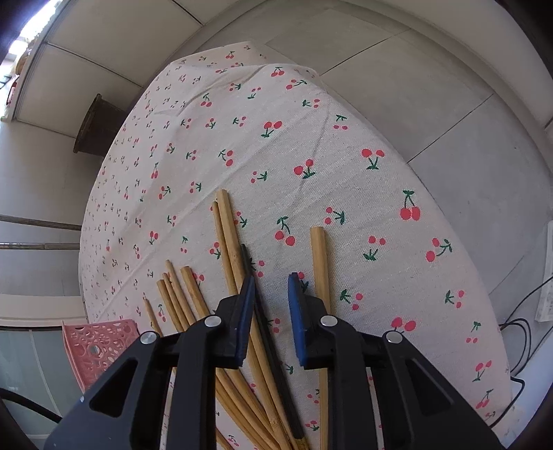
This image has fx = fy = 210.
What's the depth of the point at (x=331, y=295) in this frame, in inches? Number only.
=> 4.4
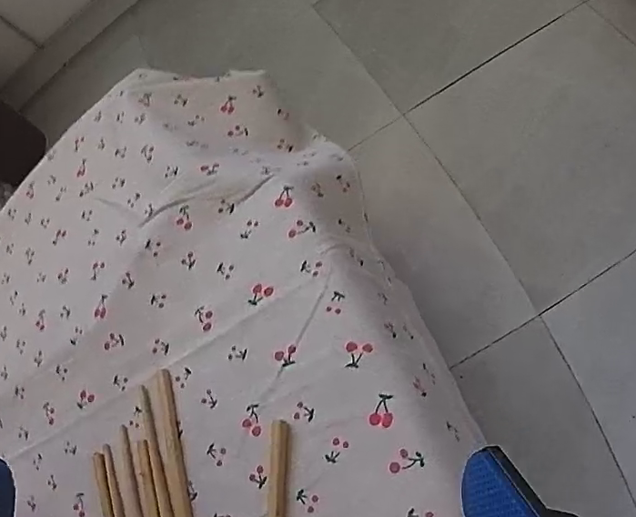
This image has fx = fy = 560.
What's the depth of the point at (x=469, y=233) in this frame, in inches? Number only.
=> 22.8
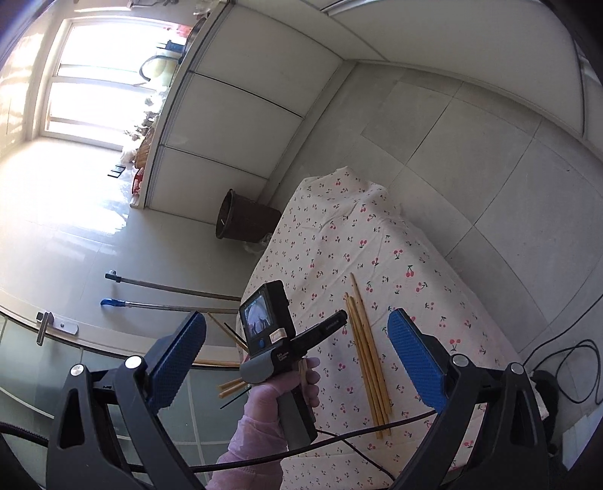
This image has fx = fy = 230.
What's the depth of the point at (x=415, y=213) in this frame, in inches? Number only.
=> 22.9
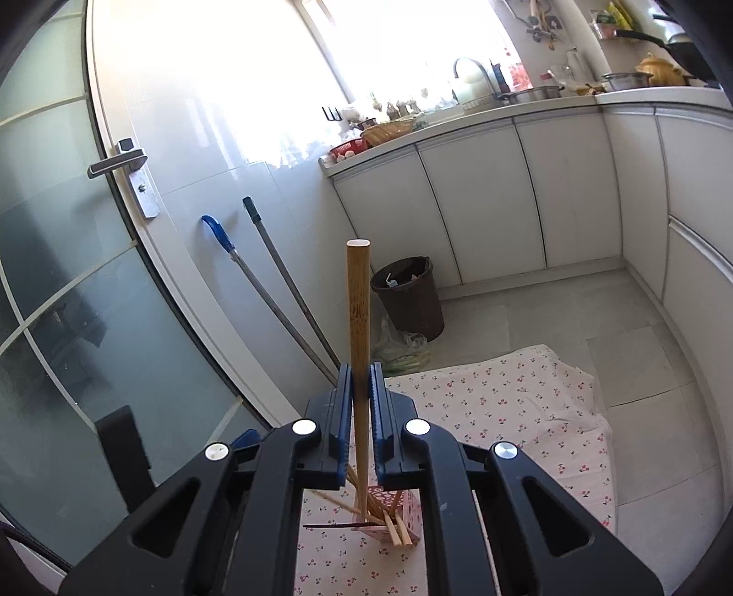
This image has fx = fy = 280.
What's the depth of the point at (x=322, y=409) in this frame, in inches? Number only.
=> 3.5
